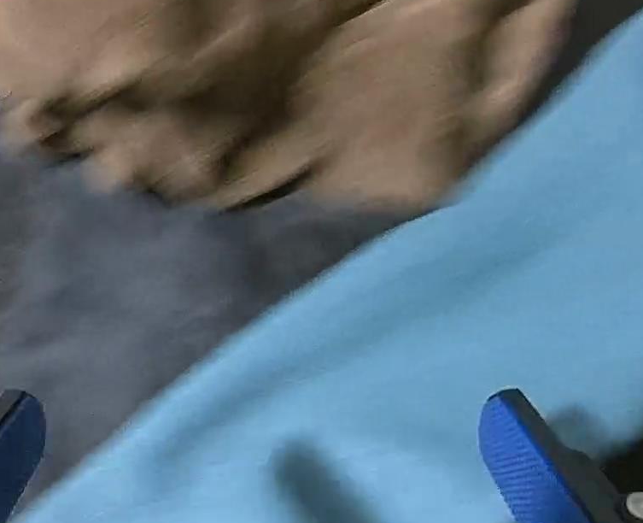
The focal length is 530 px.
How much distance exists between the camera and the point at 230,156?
0.702 ft

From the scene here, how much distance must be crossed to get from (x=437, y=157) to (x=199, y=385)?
12.1 cm

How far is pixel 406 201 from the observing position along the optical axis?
20.4 cm

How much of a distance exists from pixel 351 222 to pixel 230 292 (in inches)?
2.17

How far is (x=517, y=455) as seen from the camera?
95 mm

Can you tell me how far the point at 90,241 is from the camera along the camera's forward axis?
23.0cm

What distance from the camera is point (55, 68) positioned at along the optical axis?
0.189 meters

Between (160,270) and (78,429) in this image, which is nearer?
(78,429)

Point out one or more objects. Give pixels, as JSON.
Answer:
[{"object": "crumpled brown fleece garment", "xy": [271, 26]}]

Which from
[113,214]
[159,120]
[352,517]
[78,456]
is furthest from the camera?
[113,214]

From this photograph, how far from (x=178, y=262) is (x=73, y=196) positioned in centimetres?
8.4

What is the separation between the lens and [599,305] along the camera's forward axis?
16.2 centimetres

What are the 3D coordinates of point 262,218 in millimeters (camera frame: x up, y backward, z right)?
(18, -219, -25)

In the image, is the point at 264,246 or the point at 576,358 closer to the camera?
the point at 576,358

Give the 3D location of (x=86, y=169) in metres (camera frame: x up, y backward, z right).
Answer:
(0.049, -0.258, -0.125)

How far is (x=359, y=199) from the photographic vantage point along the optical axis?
8.39 inches

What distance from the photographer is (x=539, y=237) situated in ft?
0.596

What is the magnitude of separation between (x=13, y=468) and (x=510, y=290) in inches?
6.12
